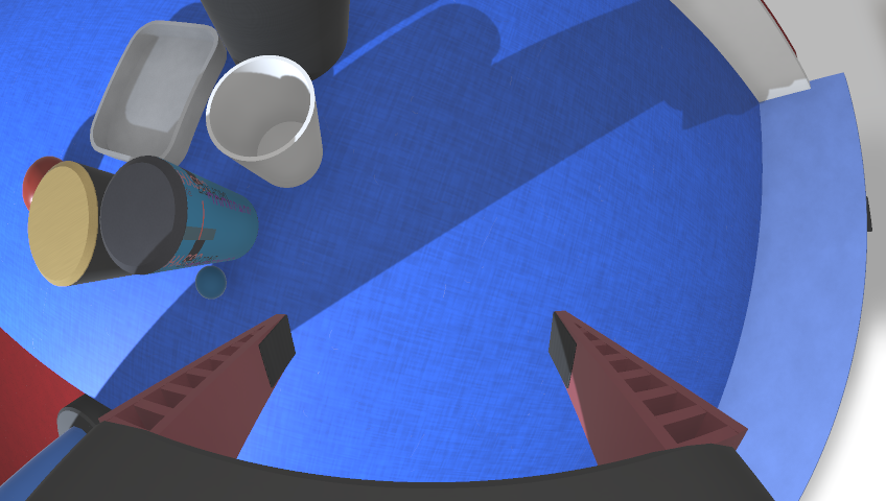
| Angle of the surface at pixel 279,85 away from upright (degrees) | 1 |
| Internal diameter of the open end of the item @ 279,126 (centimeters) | 5.6 |
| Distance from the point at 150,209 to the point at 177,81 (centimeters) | 19.6 |
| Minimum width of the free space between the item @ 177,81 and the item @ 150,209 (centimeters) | 4.7 |
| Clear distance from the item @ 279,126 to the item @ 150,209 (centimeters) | 1.8 |
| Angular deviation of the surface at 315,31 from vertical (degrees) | 0 |
